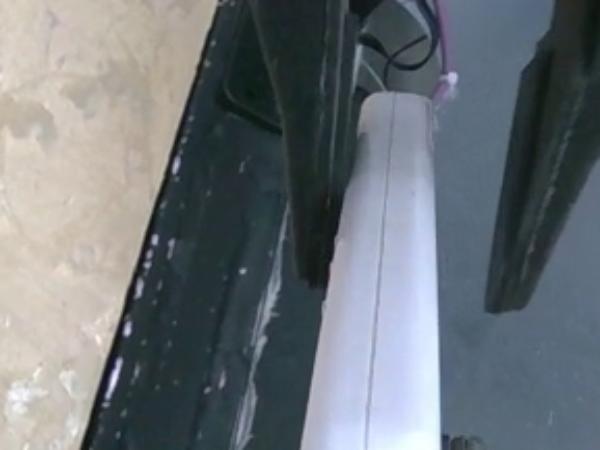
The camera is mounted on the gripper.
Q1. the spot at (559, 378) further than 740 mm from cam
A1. No.

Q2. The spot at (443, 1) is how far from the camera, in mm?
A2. 622

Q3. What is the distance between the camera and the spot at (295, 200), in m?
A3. 0.159

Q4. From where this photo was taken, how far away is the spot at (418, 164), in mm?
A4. 161

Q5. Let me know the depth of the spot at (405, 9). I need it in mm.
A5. 506

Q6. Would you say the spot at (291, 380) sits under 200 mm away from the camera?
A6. No.

